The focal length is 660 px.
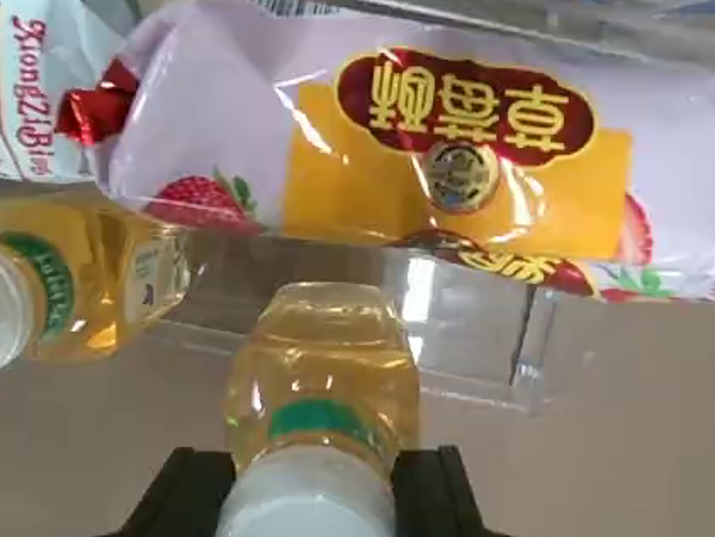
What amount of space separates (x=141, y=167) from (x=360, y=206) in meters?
0.052

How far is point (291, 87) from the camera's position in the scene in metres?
0.153

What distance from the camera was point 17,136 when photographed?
163 mm

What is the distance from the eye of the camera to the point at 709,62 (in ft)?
0.538

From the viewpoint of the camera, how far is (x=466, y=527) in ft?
0.359

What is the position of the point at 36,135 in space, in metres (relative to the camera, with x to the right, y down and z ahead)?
(-0.080, -0.033, 0.163)

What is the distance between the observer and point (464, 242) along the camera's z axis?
159mm

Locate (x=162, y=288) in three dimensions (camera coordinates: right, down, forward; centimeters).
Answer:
(-8.6, 0.9, 29.0)

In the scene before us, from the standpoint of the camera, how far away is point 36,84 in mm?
159

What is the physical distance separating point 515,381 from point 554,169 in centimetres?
21.4

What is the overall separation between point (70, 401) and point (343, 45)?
27.6cm

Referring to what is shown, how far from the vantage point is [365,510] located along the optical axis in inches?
4.53

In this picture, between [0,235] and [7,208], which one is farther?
[7,208]

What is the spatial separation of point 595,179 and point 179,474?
11.4cm

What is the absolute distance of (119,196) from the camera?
155 mm

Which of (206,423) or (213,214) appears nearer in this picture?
(213,214)

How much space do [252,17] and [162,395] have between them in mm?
244

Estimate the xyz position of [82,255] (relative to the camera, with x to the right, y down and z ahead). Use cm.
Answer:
(-9.6, -0.4, 22.8)

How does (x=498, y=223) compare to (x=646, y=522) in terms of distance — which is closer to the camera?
(x=498, y=223)

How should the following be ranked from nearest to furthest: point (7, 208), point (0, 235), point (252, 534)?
1. point (252, 534)
2. point (0, 235)
3. point (7, 208)

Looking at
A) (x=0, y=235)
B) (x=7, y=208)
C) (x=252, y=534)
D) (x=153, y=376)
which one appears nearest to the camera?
(x=252, y=534)

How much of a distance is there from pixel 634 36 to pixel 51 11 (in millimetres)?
143

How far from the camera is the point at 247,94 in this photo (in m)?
0.153
